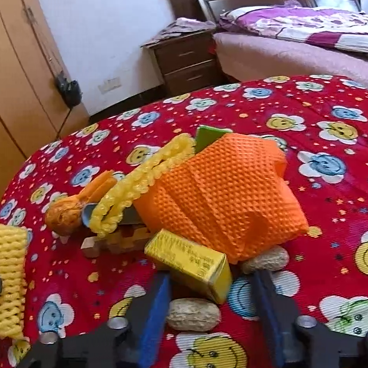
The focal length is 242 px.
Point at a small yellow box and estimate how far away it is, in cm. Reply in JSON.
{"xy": [190, 264], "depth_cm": 10.7}
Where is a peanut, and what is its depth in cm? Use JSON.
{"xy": [194, 314], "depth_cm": 10.7}
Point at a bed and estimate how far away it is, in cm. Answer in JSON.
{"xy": [356, 57], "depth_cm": 64.4}
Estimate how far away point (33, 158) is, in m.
0.318
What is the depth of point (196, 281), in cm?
10.6
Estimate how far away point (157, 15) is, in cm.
128.1
